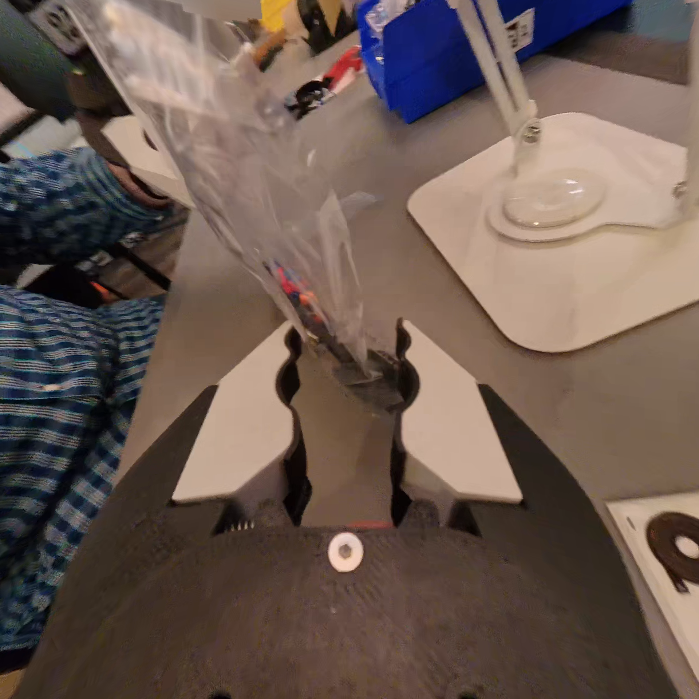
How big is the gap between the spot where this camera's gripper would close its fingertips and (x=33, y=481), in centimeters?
33.5

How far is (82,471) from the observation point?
0.299 m

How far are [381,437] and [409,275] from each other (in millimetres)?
140

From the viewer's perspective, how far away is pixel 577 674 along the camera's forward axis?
38 millimetres

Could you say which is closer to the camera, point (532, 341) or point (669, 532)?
point (669, 532)

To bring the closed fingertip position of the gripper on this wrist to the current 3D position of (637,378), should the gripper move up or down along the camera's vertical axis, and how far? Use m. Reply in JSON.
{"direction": "down", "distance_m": 0.030}

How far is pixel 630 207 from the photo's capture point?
0.191 metres

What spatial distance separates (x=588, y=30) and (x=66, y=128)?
3099 millimetres

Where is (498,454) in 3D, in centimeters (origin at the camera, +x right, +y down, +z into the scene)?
(3.6, 2.5, 7.1)

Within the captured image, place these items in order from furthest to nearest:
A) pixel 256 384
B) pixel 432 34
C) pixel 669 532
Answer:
pixel 432 34, pixel 669 532, pixel 256 384

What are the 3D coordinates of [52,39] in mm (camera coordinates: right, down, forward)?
(-197, -206, 195)

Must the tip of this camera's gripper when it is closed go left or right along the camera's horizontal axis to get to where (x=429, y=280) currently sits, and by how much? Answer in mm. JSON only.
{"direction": "right", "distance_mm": 65}

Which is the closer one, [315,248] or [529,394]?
[315,248]

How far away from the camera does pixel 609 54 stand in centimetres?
29.7

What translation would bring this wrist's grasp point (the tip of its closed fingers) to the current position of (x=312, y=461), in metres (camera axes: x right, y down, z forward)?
(-0.026, 0.091, 0.046)

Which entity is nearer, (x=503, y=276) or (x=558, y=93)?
(x=503, y=276)

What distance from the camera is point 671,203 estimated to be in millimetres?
183

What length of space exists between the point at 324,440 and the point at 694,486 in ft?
0.592

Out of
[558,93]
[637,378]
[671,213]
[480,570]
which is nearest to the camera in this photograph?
[480,570]

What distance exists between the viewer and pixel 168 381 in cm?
31.8

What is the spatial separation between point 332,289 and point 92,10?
0.095m

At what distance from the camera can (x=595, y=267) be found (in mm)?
184

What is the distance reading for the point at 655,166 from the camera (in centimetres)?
20.3

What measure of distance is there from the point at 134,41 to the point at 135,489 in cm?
10.5

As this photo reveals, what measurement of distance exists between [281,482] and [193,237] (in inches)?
22.05

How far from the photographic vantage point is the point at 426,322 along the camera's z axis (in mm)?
220

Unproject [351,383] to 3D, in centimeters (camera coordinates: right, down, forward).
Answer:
(0.1, 1.6, 13.9)
